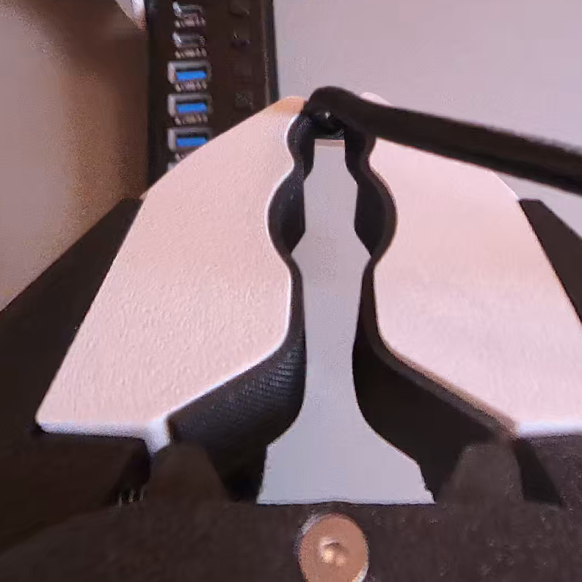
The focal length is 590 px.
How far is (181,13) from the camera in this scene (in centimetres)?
21.5

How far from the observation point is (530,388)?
70mm

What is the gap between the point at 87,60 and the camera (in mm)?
277

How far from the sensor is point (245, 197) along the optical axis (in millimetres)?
95

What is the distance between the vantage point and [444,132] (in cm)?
7.7

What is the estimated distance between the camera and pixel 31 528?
0.06m
